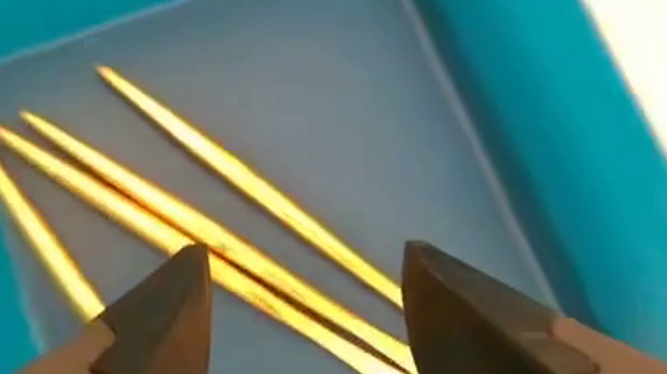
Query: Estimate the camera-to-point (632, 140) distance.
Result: From the lens, point (632, 140) is about 6.7 inches away.
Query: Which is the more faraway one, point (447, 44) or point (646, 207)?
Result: Between point (447, 44) and point (646, 207), the greater distance from the camera belongs to point (447, 44).
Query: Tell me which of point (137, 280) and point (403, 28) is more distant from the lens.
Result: Seen from the camera, of point (137, 280) and point (403, 28) the further one is point (403, 28).
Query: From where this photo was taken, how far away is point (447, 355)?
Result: The range from the camera to point (447, 355) is 3.5 inches.
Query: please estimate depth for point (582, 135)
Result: Point (582, 135) has a depth from the camera of 7.2 inches.
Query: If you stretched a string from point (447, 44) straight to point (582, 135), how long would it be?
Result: A string stretched from point (447, 44) to point (582, 135) would measure 2.2 inches.
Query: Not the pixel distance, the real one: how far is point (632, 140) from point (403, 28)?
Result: The actual distance between point (632, 140) and point (403, 28) is close to 3.3 inches.
